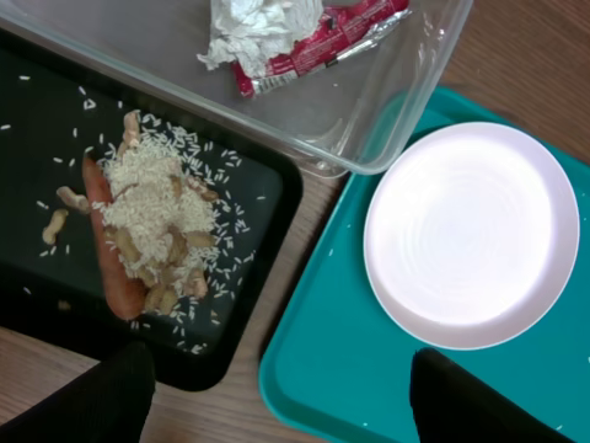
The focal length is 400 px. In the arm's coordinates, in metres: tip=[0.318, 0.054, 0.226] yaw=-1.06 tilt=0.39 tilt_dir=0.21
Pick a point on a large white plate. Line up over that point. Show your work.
Large white plate: at (472, 227)
Spot straight below the gripper: (247, 240)
Error right in the image ≈ 0.192 m
Error up in the image ≈ 0.011 m
Image right, in the arm's axes = (cos(yaw), sin(yaw)) = (cos(-1.06), sin(-1.06)) = (0.489, -0.872)
Image up, in the arm's axes = (-sin(yaw), cos(yaw)) = (0.872, 0.489)
Move = error right * image right + error up * image up = 0.192 * (0.489, -0.872) + 0.011 * (0.872, 0.489) = (0.103, -0.162) m
New position = tip + move = (0.318, 0.054) + (0.103, -0.162) = (0.421, -0.108) m
Length of the move = sqrt(0.103^2 + (-0.162)^2) = 0.192 m
Lined up already (within 0.02 m)? 0.192 >= 0.02, so no
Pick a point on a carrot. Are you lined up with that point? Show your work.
Carrot: at (125, 291)
Spot straight below the gripper: (247, 240)
Error right in the image ≈ -0.089 m
Error up in the image ≈ -0.035 m
Image right, in the arm's axes = (cos(yaw), sin(yaw)) = (cos(-1.06), sin(-1.06)) = (0.489, -0.872)
Image up, in the arm's axes = (-sin(yaw), cos(yaw)) = (0.872, 0.489)
Move = error right * image right + error up * image up = -0.089 * (0.489, -0.872) + (-0.035) * (0.872, 0.489) = (-0.074, 0.060) m
New position = tip + move = (0.318, 0.054) + (-0.074, 0.060) = (0.244, 0.114) m
Length of the move = sqrt((-0.074)^2 + 0.060^2) = 0.095 m
Lined up (within 0.02 m)? 0.095 >= 0.02, so no
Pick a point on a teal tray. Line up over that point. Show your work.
Teal tray: at (336, 364)
Spot straight below the gripper: (247, 240)
Error right in the image ≈ 0.078 m
Error up in the image ≈ -0.109 m
Image right, in the arm's axes = (cos(yaw), sin(yaw)) = (cos(-1.06), sin(-1.06)) = (0.489, -0.872)
Image up, in the arm's axes = (-sin(yaw), cos(yaw)) = (0.872, 0.489)
Move = error right * image right + error up * image up = 0.078 * (0.489, -0.872) + (-0.109) * (0.872, 0.489) = (-0.057, -0.121) m
New position = tip + move = (0.318, 0.054) + (-0.057, -0.121) = (0.261, -0.067) m
Length of the move = sqrt((-0.057)^2 + (-0.121)^2) = 0.134 m
Lined up already (within 0.02 m)? 0.134 >= 0.02, so no
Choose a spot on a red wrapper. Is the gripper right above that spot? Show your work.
Red wrapper: at (347, 20)
Spot straight below the gripper: (247, 240)
Error right in the image ≈ 0.070 m
Error up in the image ≈ 0.165 m
Image right, in the arm's axes = (cos(yaw), sin(yaw)) = (cos(-1.06), sin(-1.06)) = (0.489, -0.872)
Image up, in the arm's axes = (-sin(yaw), cos(yaw)) = (0.872, 0.489)
Move = error right * image right + error up * image up = 0.070 * (0.489, -0.872) + 0.165 * (0.872, 0.489) = (0.178, 0.020) m
New position = tip + move = (0.318, 0.054) + (0.178, 0.020) = (0.496, 0.074) m
Length of the move = sqrt(0.178^2 + 0.020^2) = 0.179 m
Lined up (within 0.02 m)? 0.179 >= 0.02, so no
